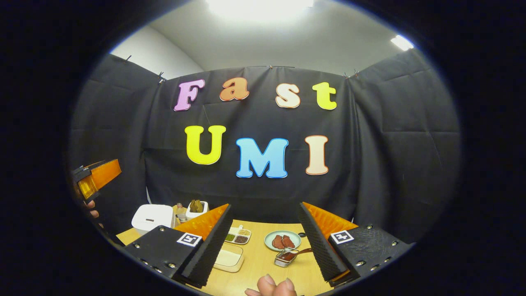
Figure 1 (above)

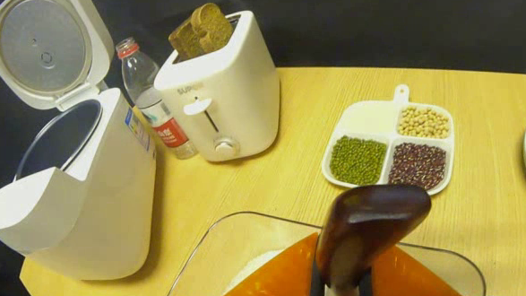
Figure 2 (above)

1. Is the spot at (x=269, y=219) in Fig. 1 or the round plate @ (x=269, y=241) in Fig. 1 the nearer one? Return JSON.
{"estimate": "round plate @ (x=269, y=241) in Fig. 1"}
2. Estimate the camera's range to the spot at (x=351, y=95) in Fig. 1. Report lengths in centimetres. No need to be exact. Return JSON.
{"estimate_cm": 84}
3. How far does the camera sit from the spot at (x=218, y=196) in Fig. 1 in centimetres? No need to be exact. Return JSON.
{"estimate_cm": 86}
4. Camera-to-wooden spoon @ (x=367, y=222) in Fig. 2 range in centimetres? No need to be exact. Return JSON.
{"estimate_cm": 7}
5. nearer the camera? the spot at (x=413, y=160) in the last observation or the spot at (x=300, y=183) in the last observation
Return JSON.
{"estimate": "spot at (x=413, y=160) in the last observation"}
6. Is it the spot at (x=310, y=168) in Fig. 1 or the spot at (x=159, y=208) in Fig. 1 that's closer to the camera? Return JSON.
{"estimate": "spot at (x=159, y=208) in Fig. 1"}
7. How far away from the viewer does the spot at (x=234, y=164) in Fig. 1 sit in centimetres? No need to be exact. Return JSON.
{"estimate_cm": 88}
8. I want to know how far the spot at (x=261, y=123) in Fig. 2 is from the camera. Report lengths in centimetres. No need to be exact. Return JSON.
{"estimate_cm": 38}
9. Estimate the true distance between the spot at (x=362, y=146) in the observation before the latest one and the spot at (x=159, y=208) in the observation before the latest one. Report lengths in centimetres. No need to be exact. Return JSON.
{"estimate_cm": 136}
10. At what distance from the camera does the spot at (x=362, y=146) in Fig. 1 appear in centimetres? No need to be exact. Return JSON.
{"estimate_cm": 72}
